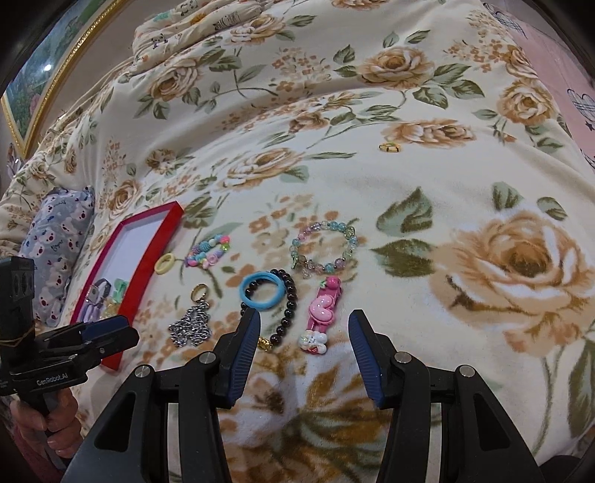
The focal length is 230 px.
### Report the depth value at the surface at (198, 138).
I'd say 51.8 centimeters.

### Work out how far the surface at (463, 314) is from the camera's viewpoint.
It's 11.8 centimeters away.

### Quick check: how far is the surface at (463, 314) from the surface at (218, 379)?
About 14.3 centimeters.

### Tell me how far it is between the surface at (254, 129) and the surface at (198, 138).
Roughly 17.7 centimeters.

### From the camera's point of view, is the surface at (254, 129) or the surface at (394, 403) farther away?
The surface at (254, 129) is farther.

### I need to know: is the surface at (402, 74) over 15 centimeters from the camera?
yes

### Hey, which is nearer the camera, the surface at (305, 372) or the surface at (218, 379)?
the surface at (218, 379)

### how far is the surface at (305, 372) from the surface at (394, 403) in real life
Approximately 8.1 centimeters.

